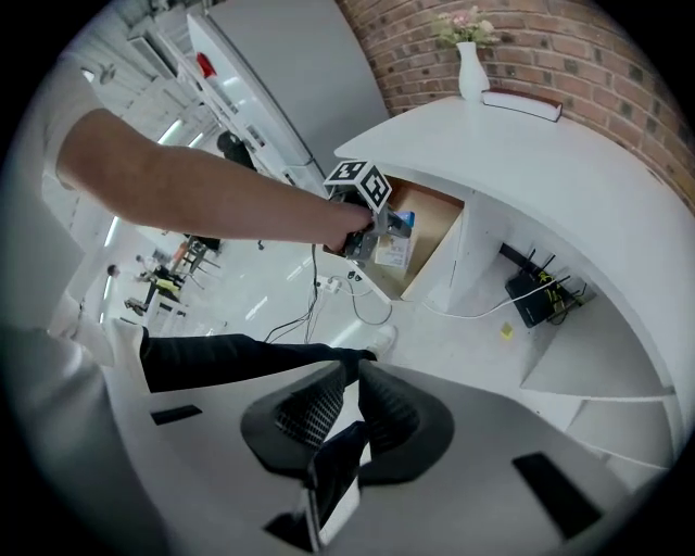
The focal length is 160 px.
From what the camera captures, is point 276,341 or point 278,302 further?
point 278,302

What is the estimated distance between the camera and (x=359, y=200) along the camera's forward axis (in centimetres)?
24.6

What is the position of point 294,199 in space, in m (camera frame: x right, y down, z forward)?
(-0.069, -0.098, 0.188)

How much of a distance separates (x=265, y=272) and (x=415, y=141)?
181.0cm

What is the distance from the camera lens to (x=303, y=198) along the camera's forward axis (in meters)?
0.195

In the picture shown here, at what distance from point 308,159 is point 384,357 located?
42.85 inches

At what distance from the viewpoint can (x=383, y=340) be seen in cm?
87.9

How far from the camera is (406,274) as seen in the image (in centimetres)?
47.1

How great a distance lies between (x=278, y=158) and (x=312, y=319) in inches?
46.04

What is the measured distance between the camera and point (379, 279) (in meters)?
0.436

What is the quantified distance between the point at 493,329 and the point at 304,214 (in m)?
0.965

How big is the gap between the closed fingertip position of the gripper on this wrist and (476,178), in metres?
0.263

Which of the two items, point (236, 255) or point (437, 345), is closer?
point (437, 345)

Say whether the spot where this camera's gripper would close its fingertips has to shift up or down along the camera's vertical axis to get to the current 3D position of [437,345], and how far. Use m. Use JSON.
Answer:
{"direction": "down", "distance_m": 0.299}

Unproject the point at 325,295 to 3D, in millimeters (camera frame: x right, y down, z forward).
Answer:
(-182, 138, 1208)

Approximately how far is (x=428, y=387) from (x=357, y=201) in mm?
253

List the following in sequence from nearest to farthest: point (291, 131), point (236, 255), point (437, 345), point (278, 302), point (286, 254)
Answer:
point (291, 131) < point (437, 345) < point (278, 302) < point (286, 254) < point (236, 255)

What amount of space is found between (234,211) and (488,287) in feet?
3.521

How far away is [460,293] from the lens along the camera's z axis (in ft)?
2.272

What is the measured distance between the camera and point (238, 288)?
1.857m

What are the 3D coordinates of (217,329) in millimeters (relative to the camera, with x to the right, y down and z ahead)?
(-1623, 643, 1649)

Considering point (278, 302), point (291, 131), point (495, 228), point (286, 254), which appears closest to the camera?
point (495, 228)

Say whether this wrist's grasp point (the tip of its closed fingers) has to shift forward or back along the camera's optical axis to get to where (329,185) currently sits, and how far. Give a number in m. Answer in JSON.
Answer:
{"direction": "forward", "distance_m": 0.132}

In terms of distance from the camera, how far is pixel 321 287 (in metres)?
1.243

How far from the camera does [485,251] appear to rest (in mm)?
524

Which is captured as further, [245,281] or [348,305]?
[245,281]

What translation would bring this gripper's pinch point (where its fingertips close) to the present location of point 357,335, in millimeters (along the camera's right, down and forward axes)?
(56, 299, 864)
